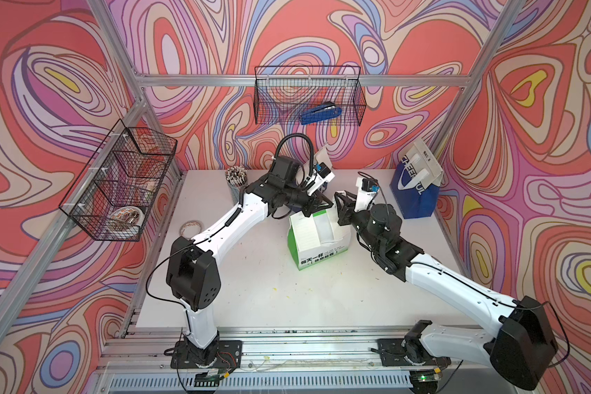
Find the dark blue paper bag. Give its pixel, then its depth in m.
(415, 182), 0.944 m
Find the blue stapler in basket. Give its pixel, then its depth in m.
(329, 110), 0.904 m
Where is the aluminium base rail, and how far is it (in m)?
(274, 360), 0.743 m
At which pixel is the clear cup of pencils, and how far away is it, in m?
(236, 176), 0.956 m
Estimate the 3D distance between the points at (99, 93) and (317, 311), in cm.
94.9
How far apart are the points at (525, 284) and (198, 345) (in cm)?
90.7
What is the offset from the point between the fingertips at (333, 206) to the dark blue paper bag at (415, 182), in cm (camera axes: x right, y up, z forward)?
33.6, 8.3, 17.7
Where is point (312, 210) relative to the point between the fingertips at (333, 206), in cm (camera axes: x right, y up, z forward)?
-6.5, -0.8, -3.8
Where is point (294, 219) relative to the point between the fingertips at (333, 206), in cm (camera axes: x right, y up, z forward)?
-11.6, -3.7, -1.3
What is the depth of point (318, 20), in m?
0.799
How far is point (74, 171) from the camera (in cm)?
65.9
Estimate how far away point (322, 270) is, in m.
0.911
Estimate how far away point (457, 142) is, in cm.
102.6
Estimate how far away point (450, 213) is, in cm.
105.3
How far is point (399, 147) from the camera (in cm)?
116.7
